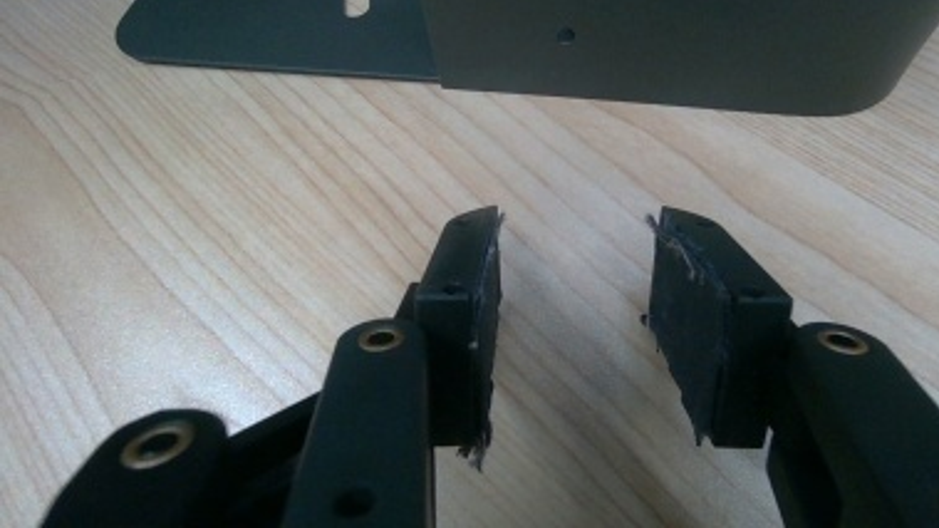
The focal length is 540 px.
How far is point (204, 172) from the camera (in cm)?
13.3
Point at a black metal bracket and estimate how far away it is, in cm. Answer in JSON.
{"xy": [694, 28], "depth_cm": 11.6}
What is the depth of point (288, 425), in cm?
6.4
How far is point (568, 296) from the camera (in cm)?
11.3
